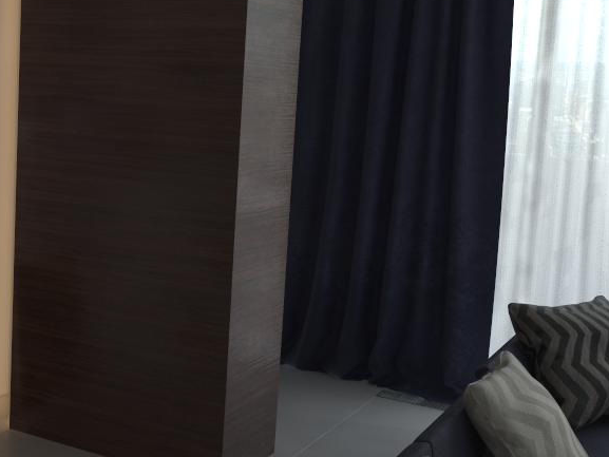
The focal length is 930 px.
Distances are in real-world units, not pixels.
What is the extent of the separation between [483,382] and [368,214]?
2.17m

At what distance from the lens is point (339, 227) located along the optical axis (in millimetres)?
4970

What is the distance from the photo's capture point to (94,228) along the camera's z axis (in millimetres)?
3629

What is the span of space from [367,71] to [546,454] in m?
2.63

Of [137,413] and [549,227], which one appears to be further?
[549,227]

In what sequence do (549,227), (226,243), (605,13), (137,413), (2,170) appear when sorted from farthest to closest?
1. (549,227)
2. (605,13)
3. (2,170)
4. (137,413)
5. (226,243)

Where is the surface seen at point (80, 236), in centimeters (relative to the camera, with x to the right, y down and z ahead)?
(-89, 3, 366)

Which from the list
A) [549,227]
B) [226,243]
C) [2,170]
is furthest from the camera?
[549,227]

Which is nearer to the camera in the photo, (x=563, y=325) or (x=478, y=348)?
(x=563, y=325)

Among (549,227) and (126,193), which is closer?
(126,193)

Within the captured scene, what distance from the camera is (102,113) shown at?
3.56m

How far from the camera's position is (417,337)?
4861 millimetres

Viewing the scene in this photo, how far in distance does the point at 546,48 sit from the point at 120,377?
2.49m

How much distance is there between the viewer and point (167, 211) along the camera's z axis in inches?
137

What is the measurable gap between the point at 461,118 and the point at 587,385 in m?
1.58

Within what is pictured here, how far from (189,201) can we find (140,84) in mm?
481

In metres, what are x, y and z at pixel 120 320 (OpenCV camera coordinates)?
(-0.72, 0.36, 3.62)

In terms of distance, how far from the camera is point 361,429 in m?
4.28

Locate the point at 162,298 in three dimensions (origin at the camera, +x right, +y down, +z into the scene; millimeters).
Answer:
(-543, 265, 3527)

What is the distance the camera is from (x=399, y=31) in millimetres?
4736

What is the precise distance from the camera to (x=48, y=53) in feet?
11.9

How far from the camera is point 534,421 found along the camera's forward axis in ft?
8.99

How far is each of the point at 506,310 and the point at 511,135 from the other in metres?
0.87
